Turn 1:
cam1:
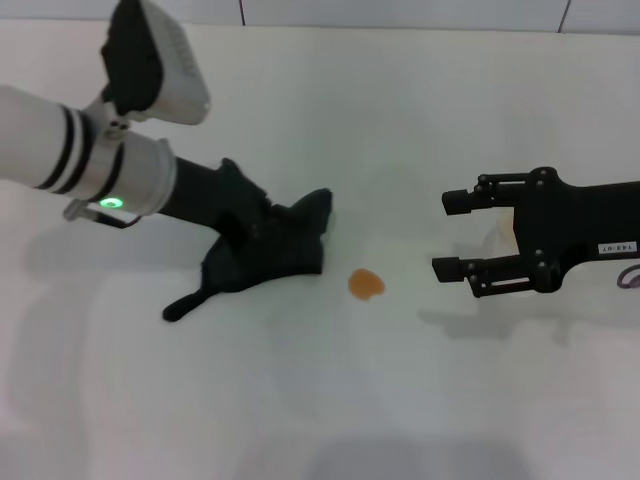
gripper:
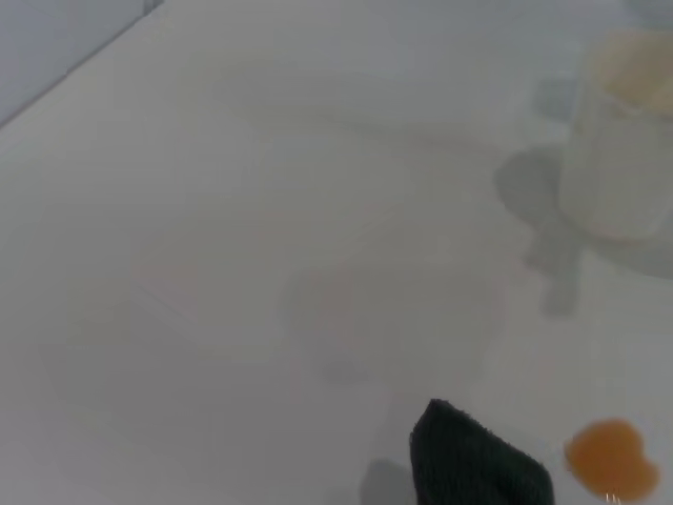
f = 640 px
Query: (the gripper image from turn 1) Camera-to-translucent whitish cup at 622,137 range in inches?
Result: 11.0 in
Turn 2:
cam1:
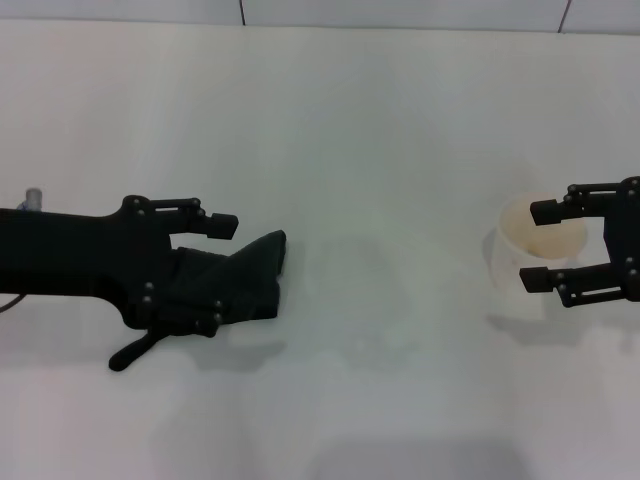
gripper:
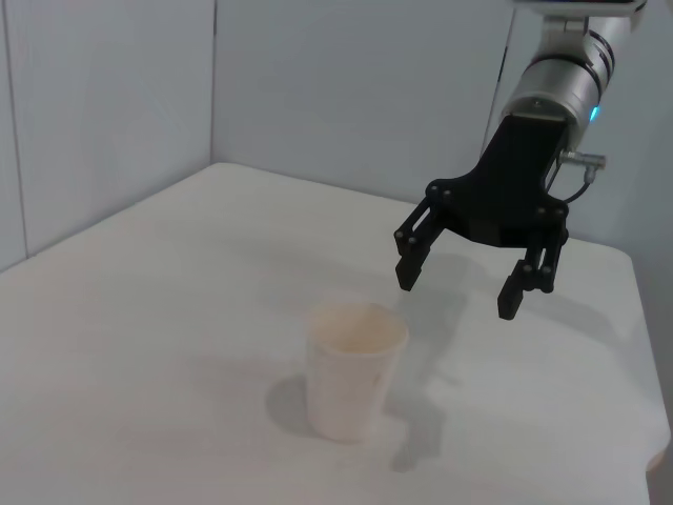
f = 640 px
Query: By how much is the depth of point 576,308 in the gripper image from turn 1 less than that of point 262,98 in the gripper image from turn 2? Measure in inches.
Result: 24.6 in
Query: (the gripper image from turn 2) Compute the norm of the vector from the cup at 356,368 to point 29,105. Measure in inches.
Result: 15.6 in
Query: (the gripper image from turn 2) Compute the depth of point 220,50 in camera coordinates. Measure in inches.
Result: 35.8 in
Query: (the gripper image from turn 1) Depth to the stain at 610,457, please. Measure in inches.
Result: 9.9 in
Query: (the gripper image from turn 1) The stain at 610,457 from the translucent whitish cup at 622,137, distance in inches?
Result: 5.3 in
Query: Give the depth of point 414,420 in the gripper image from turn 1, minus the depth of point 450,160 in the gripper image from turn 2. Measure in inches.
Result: -24.9 in
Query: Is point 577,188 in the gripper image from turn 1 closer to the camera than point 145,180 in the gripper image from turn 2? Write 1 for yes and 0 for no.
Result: 1
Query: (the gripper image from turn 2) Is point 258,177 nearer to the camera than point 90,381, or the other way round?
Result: point 90,381
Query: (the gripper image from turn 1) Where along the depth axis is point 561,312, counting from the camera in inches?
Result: 11.8 in
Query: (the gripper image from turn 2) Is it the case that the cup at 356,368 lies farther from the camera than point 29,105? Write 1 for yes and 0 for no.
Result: 0
